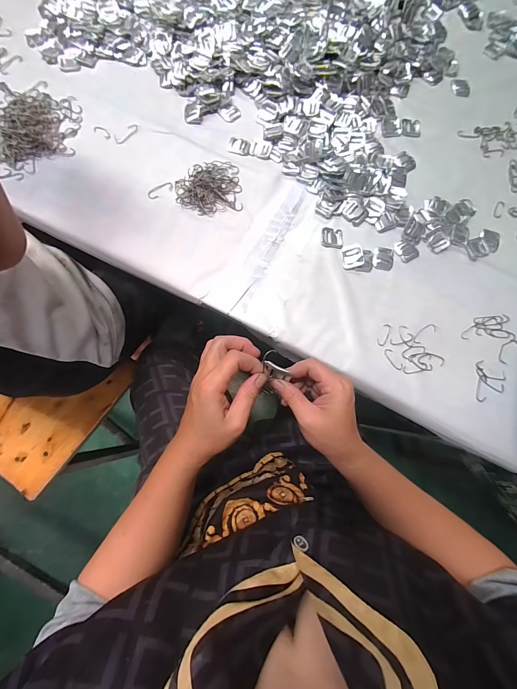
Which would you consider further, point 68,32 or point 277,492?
point 68,32

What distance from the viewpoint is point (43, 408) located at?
56.3 cm

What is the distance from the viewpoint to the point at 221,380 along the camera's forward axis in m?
0.273

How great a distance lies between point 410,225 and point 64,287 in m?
0.537

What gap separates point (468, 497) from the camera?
1158 millimetres

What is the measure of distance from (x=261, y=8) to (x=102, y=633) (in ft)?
2.864

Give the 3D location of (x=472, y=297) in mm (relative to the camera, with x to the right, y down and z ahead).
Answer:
(328, -72, 449)

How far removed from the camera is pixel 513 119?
1.713 feet

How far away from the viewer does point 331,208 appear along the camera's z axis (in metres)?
0.465

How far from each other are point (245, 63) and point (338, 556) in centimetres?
71.2

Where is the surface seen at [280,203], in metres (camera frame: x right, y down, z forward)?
(0.035, -0.226, 0.469)

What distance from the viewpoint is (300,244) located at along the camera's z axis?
455 mm

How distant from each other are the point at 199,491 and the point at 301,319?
0.285 metres

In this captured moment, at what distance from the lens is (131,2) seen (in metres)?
0.557

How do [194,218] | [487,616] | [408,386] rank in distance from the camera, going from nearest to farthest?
1. [487,616]
2. [408,386]
3. [194,218]

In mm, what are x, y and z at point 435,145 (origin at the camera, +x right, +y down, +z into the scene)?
(302, -341, 501)

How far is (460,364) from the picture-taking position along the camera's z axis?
42.1 cm

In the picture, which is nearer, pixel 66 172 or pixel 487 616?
pixel 487 616

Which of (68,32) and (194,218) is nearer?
(194,218)

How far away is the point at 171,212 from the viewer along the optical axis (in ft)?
1.519

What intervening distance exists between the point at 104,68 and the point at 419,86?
0.570m

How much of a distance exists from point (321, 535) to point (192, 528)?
19.7 centimetres

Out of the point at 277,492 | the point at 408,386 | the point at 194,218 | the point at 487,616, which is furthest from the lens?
the point at 194,218
